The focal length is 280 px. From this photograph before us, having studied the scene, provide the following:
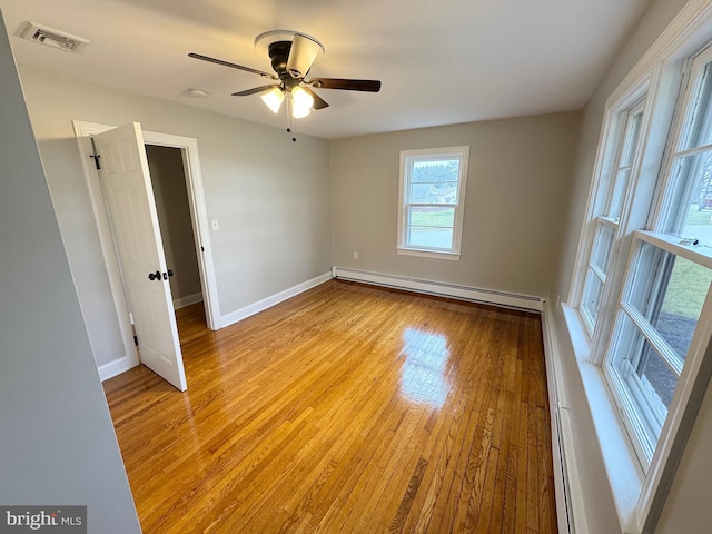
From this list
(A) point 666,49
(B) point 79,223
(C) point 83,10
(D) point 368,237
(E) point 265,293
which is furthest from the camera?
(D) point 368,237

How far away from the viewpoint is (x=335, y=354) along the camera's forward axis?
8.89ft

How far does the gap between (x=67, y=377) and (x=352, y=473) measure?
1419mm

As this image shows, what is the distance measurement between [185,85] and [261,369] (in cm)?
242

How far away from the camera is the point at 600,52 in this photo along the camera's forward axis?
5.55 ft

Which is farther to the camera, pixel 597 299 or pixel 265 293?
pixel 265 293

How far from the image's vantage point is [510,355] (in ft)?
8.77

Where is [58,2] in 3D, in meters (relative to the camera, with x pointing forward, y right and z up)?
(1.23, -1.32, 1.17)

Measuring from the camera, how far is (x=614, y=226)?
1.62m

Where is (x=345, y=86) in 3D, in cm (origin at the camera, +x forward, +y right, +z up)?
(162, -6, 106)

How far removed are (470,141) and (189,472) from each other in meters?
4.13

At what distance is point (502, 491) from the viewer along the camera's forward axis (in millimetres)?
1476

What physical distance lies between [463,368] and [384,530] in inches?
58.1

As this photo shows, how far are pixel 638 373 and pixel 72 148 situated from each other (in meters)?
3.70

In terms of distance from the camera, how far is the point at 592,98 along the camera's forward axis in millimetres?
2389

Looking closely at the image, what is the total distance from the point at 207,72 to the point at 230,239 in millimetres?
1711

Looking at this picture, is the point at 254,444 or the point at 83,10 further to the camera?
the point at 254,444

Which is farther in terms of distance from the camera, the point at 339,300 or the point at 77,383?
the point at 339,300

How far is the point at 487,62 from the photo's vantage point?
1.83 meters

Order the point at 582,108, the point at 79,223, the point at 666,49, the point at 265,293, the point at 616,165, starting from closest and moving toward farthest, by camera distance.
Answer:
the point at 666,49 → the point at 616,165 → the point at 79,223 → the point at 582,108 → the point at 265,293

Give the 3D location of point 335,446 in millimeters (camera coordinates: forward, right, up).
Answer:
(1733, -129, -1124)

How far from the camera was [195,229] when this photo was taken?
115 inches

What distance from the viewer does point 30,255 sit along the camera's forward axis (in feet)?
2.16
